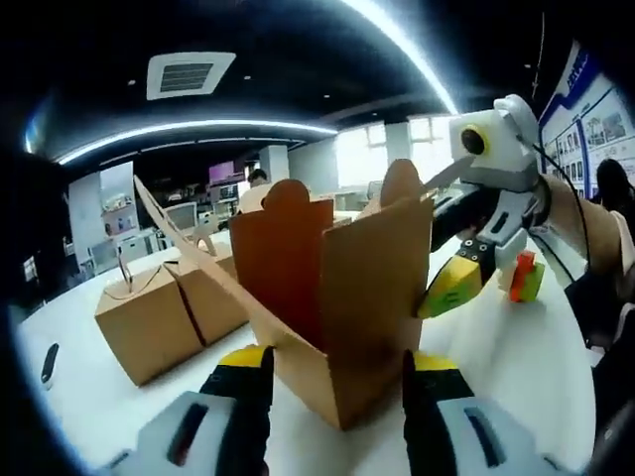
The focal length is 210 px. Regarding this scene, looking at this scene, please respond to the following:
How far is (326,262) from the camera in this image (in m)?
0.062

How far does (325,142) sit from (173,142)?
406.5 cm

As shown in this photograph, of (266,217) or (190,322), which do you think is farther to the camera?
(190,322)

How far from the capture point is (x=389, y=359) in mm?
111

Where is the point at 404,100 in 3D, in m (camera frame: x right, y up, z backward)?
(1.405, 3.048, -3.172)

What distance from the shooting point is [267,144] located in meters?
5.276

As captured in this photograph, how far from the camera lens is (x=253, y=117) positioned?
3296 millimetres

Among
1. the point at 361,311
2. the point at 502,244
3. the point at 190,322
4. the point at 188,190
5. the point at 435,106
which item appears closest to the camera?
the point at 361,311

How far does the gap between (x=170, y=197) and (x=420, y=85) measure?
13.763ft

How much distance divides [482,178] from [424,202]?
0.323 ft

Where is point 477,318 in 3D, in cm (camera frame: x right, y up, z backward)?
(16.0, -7.2, -18.5)

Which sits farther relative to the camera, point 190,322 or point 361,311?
point 190,322

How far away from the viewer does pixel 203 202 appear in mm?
4161

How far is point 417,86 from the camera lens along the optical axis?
2.559 m

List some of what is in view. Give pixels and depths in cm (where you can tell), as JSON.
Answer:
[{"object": "opened brown paper box", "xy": [337, 297], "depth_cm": 6.9}, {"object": "white table", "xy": [516, 347]}]

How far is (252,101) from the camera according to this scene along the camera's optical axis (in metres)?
2.699

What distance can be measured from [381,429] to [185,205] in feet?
8.650

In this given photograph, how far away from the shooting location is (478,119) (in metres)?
0.108
